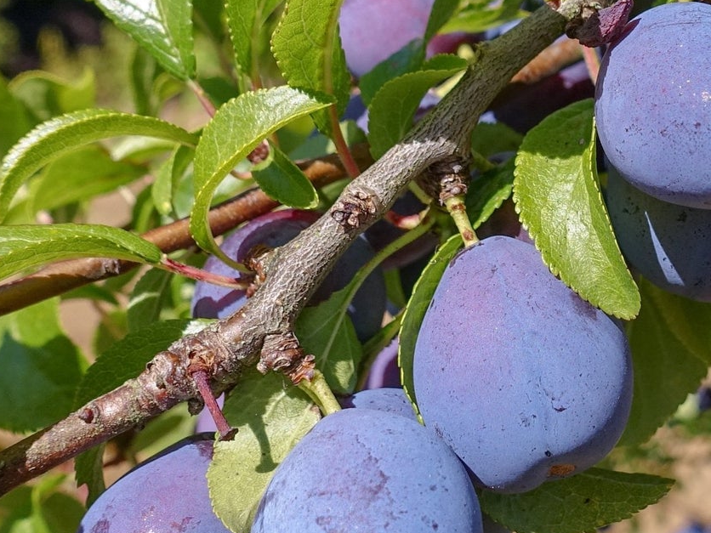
1. Estimate the distance from the camera to the plum stem seen at (203, 275). Answer in a sentence.
The estimated depth of the plum stem seen at (203, 275) from the camera is 25.5 centimetres.
2. Length of the plum stem seen at (203, 275) (longest side)? Answer in a sentence.
The overall length of the plum stem seen at (203, 275) works out to 1.6 centimetres.
